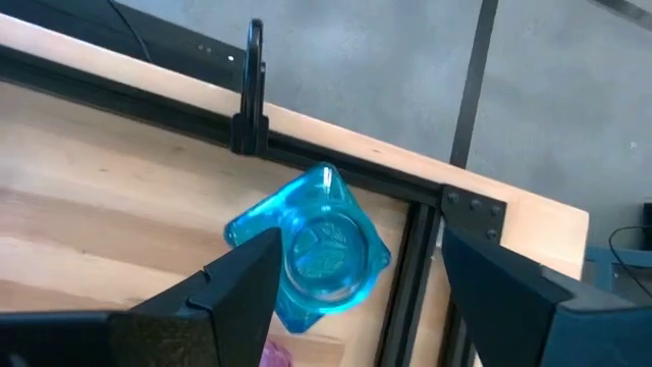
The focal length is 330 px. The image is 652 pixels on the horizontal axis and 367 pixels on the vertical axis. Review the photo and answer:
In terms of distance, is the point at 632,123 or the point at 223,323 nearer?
the point at 223,323

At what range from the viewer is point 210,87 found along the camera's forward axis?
9.83 inches

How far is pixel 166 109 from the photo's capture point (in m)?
0.230

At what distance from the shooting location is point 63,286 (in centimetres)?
21.8

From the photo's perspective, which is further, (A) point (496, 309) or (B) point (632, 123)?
(B) point (632, 123)

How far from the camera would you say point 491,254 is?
0.081 meters

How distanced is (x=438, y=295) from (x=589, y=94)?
168.6 cm

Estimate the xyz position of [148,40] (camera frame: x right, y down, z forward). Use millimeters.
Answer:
(-309, -242, 552)

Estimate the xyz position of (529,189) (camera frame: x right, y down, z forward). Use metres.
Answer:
(0.807, 0.021, 1.345)

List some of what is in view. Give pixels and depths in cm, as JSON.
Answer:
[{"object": "black frame rail", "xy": [408, 184], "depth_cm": 26.5}, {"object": "cyan vase", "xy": [311, 250], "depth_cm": 13.0}]

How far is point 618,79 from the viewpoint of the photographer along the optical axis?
1.531 meters

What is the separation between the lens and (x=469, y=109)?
1322mm

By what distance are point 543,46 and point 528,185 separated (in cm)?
63.2

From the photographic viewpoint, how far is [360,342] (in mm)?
260

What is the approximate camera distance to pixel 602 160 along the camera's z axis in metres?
1.455

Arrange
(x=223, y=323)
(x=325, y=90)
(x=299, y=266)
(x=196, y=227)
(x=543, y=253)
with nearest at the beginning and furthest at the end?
1. (x=223, y=323)
2. (x=299, y=266)
3. (x=196, y=227)
4. (x=543, y=253)
5. (x=325, y=90)

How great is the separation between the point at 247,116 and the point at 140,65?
0.094 m

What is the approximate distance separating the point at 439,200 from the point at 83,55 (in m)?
0.283
